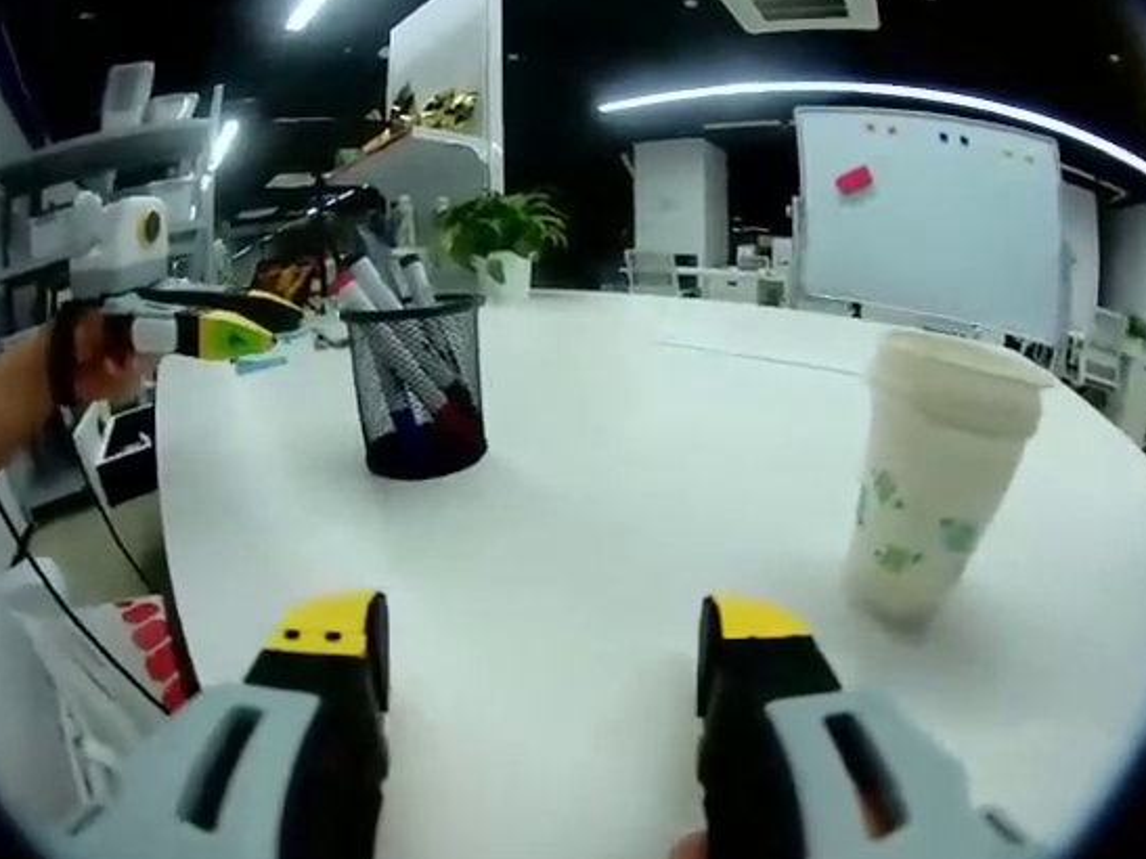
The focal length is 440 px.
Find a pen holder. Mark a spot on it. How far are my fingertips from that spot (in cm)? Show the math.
Where the fingertips would meet: at (579, 567), depth ≈ 12.8 cm
Pen holder: at (413, 357), depth ≈ 22.8 cm
Forward = object depth − fingertip depth = 22.8 − 12.8 = 10.0 cm
Right of the fingertips ≈ -8.0 cm
Down from the fingertips ≈ -7.2 cm
Distance = √(forward² + right² + down²) = √(10.0² + (-8.0)² + (-7.2)²) = 14.7 cm
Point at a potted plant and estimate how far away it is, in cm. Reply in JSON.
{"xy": [493, 231], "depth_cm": 103.4}
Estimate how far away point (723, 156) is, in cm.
539.4
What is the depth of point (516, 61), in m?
3.31
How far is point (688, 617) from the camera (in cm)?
13.6
